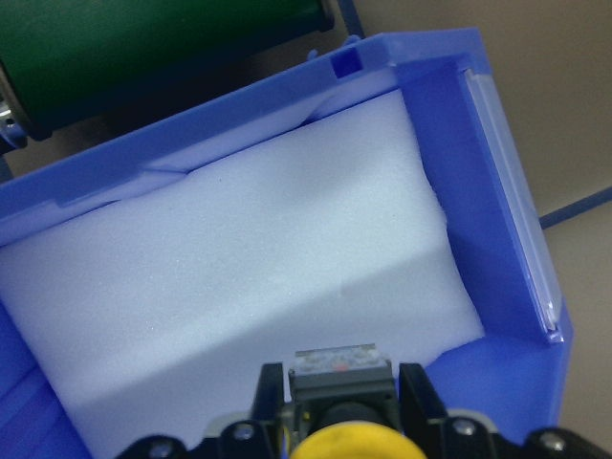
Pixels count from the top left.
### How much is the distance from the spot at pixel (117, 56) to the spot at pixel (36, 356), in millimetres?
It's about 173 millimetres.

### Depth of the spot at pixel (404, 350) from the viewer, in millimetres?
It's 287 millimetres away.

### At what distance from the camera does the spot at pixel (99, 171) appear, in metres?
Maybe 0.147 metres.

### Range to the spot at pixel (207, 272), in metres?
About 0.264 metres from the camera.

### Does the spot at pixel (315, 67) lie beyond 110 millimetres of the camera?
Yes

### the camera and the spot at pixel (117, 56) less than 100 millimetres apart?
No

